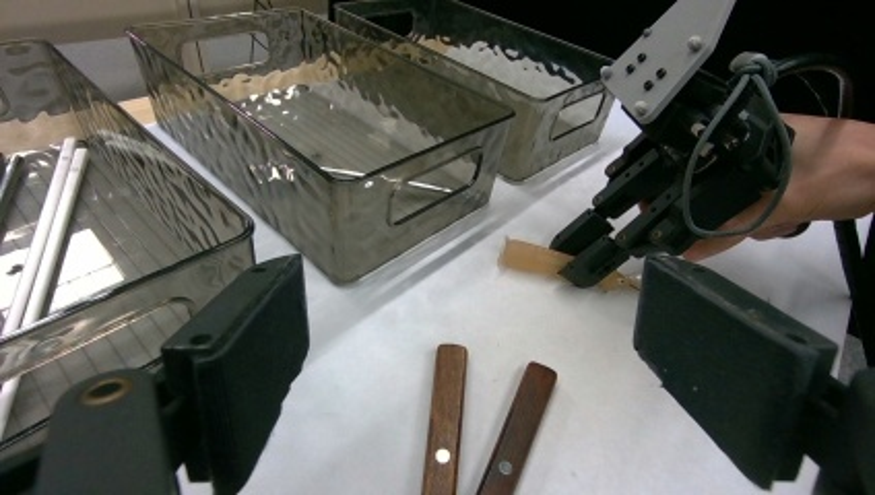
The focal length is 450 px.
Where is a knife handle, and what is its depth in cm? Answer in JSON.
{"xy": [450, 359], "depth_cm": 23.0}
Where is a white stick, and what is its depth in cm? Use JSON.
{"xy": [56, 213], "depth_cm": 27.2}
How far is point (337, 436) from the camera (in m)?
0.20
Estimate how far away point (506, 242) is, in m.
0.30
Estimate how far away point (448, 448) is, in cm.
19.5
